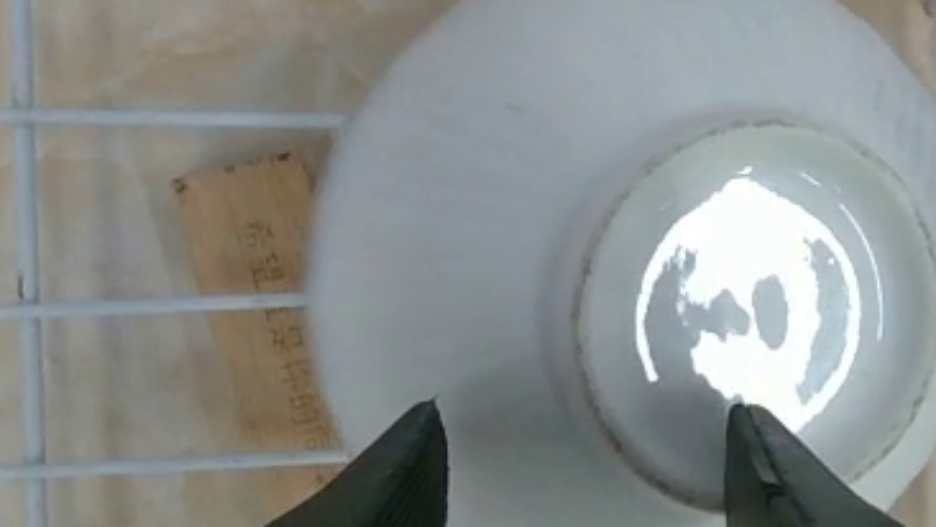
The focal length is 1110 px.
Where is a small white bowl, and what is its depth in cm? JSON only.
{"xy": [645, 226], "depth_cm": 13.9}
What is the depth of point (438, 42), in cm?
16.0
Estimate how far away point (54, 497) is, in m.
0.21
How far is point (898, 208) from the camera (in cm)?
14.9
